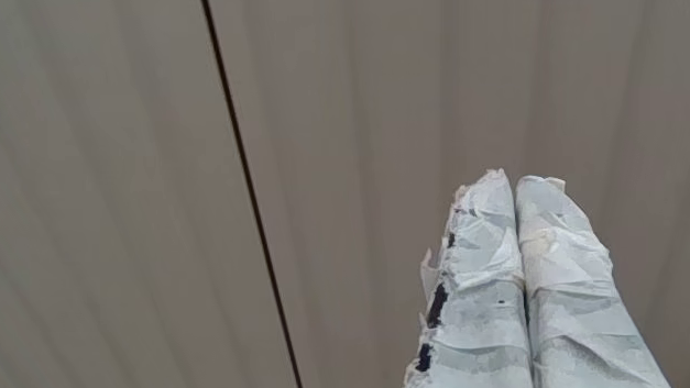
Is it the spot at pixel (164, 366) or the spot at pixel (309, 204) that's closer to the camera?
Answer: the spot at pixel (309, 204)
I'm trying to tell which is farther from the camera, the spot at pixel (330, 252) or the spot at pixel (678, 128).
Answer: the spot at pixel (330, 252)
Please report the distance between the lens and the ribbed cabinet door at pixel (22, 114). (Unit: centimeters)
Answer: 39.9 cm
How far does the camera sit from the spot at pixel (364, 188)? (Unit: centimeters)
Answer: 39.7 cm
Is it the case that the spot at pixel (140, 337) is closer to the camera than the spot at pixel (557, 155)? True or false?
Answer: false
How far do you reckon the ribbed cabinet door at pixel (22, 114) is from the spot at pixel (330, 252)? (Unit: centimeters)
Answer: 17.7 cm
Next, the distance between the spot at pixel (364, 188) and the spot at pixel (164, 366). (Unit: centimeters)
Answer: 23.1 cm
